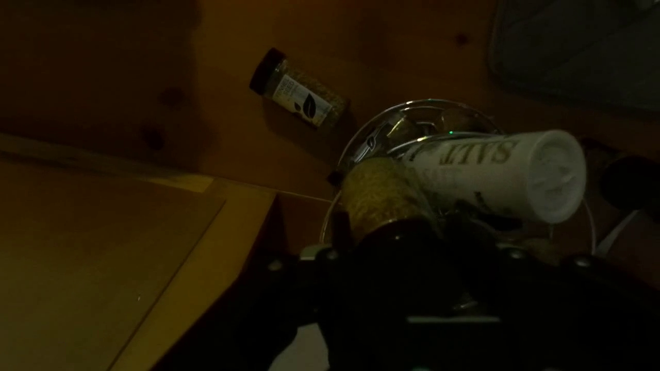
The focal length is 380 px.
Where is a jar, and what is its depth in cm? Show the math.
Position in the image: (301, 95)
Edges: (258, 66), (341, 116)
Span in the image = √((341 - 258)² + (116 - 66)²) = 97 px
Real span ≈ 8.9 cm
Depth = focal length · real span / span in the image = 380 · 8.9 / 97 = 34.9 cm
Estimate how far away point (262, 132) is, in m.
0.412
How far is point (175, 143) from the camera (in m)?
0.425
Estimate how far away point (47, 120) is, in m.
0.427
